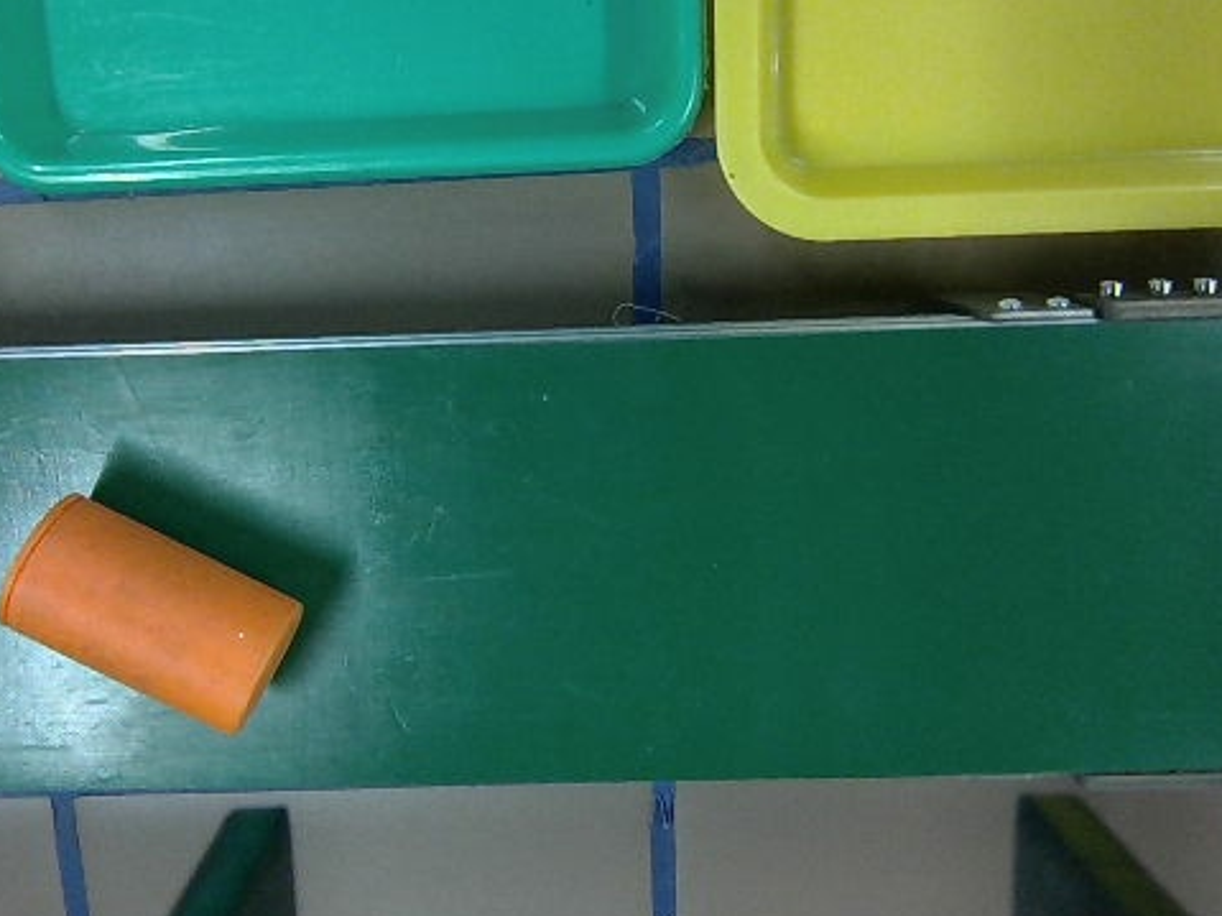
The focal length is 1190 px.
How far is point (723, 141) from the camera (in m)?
0.392
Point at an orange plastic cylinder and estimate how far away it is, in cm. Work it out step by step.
Location: (103, 590)
Edges: (24, 551), (274, 673)
Span in pixels = sqrt((274 - 24)^2 + (673 - 551)^2) = 278 px
True span ≈ 8.4 cm
Depth = focal length * true span / span in pixels = 1190 * 8.4 / 278 = 36.0 cm
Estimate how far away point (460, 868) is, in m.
0.482
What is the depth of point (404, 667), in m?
0.394
